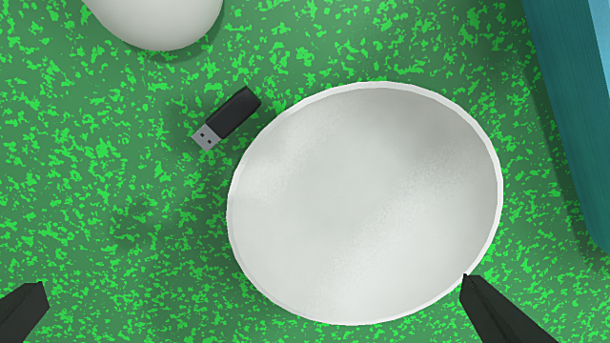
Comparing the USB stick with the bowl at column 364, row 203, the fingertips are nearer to the USB stick.
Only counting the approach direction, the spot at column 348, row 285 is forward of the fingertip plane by 4.9 inches.
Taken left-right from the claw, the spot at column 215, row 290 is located 1.7 inches to the left.
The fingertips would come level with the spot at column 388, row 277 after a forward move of 5.0 inches.
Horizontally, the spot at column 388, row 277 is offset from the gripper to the right.
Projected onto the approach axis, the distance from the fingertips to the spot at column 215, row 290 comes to 5.5 inches.
